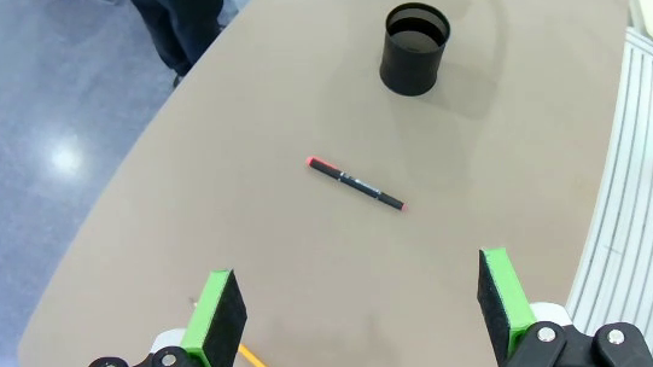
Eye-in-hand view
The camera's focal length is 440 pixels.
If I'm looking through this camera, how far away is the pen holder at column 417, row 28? 22.3 inches
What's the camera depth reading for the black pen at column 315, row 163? 21.5 inches
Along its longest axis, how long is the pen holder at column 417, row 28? 4.9 inches
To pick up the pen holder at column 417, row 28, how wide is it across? 2.8 inches
